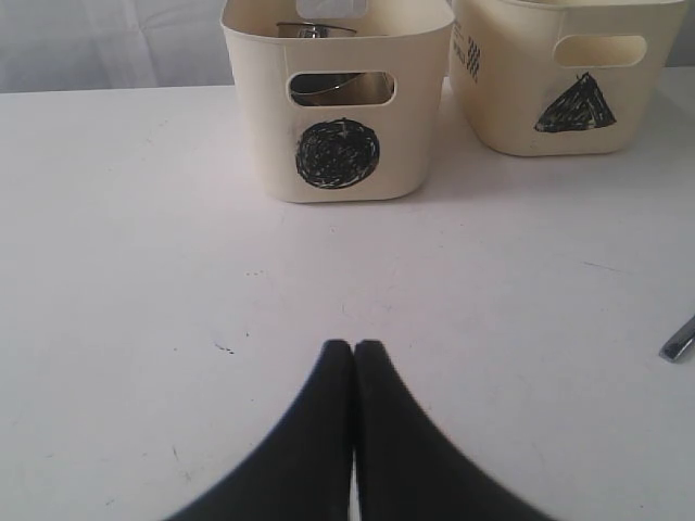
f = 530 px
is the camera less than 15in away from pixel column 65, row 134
No.
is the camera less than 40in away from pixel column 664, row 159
Yes.
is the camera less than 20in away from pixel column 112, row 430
Yes.
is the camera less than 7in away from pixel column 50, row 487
No.
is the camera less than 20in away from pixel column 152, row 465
Yes.
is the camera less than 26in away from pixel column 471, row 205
Yes.
